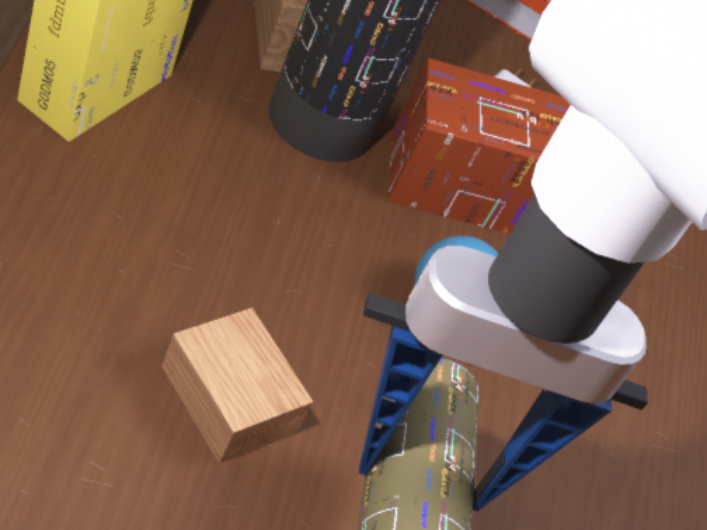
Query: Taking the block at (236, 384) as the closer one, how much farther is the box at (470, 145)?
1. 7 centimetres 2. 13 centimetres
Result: 2. 13 centimetres
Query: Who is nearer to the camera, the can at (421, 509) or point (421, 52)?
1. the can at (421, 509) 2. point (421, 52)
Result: 1. the can at (421, 509)
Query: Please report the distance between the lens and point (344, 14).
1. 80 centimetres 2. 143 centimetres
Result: 1. 80 centimetres
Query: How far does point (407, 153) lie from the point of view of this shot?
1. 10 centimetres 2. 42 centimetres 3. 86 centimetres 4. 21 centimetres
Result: 3. 86 centimetres
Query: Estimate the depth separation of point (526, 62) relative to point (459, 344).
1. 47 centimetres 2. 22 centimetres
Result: 1. 47 centimetres
